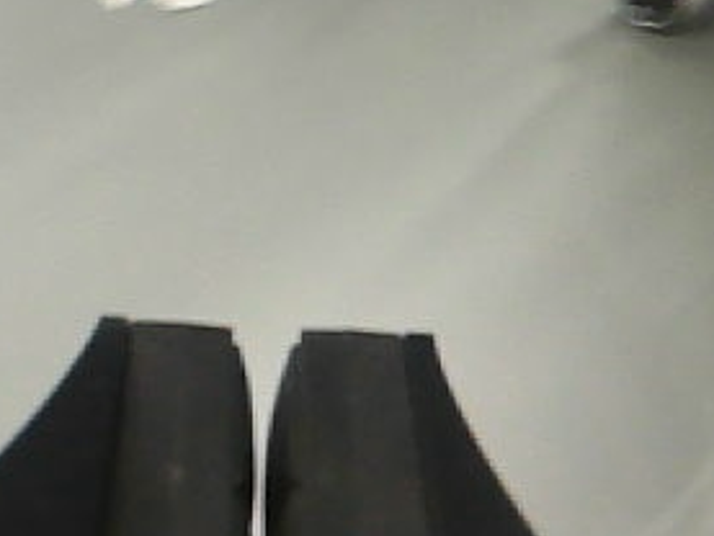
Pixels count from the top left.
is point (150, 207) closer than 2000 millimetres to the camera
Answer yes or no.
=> Yes.
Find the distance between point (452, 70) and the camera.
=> 142.5 centimetres.
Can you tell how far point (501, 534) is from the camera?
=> 11.0 centimetres.
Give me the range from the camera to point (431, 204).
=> 131.2 centimetres.
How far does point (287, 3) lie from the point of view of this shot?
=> 145.6 centimetres.
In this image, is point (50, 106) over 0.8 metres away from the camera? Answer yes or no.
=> Yes.
